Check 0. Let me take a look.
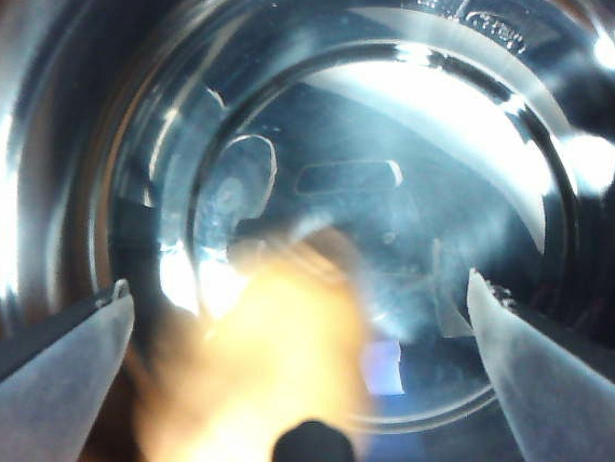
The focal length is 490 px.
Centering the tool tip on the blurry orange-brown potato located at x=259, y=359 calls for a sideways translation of 1.5 centimeters left.
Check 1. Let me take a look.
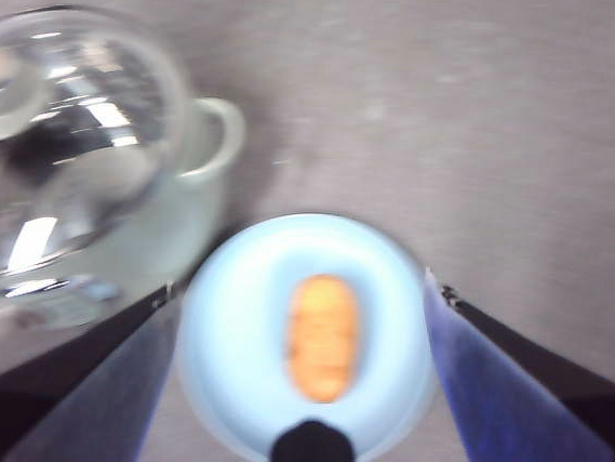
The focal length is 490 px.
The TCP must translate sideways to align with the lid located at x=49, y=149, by 24.3 centimeters left.
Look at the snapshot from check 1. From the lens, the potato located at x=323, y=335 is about 34.7 centimeters away.
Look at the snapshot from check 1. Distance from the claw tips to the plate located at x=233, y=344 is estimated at 29.0 centimeters.
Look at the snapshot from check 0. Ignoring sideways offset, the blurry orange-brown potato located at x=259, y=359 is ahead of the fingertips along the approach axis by 1.7 centimeters.
